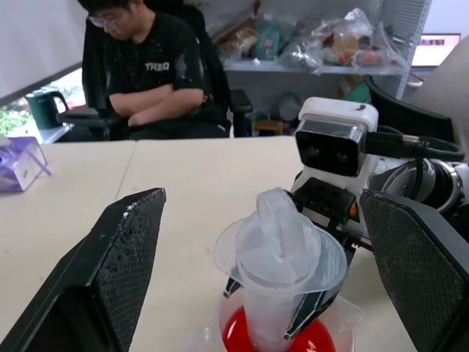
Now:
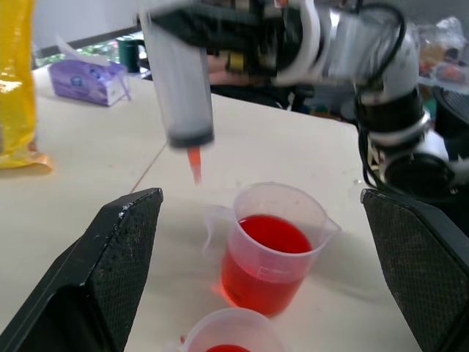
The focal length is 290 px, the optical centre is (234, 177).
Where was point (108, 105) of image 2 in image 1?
[21, 190]
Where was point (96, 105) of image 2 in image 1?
[6, 195]
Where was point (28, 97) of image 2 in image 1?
out of view
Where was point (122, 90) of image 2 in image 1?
[37, 166]
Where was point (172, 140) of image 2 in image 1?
hidden
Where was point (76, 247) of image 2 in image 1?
on the gripper
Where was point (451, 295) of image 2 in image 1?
on the gripper
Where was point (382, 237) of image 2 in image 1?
on the gripper
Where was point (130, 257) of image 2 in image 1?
on the gripper
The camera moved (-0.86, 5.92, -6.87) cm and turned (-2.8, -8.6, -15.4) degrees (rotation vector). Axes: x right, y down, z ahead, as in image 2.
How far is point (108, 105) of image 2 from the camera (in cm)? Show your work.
Match in image 1: (21, 190)
Lens distortion: small
With the camera's turn undone = (21, 190) rotated by (2.8, 8.6, 15.4) degrees = (86, 129)
Shift in y = 129 − 105 = 24 px
Pixels from centre = 129 − 177 = -48 px
Depth = (focal length × move down − pixels from centre × move ahead) ÷ shift = (290 × 5.92 − (-48) × (-6.87)) ÷ 24 = (1716.8 − 329.76) ÷ 24 = 1387.04 ÷ 24 = 57.8 cm
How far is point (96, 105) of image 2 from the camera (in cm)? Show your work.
Match in image 1: (6, 195)
Lens distortion: small
With the camera's turn undone = (6, 195) rotated by (2.8, 8.6, 15.4) degrees = (73, 130)
Shift in y = 130 − 105 = 25 px
Pixels from centre = 130 − 177 = -47 px
Depth = (focal length × move down − pixels from centre × move ahead) ÷ shift = (290 × 5.92 − (-47) × (-6.87)) ÷ 25 = (1716.8 − 322.89) ÷ 25 = 1393.91 ÷ 25 = 55.8 cm
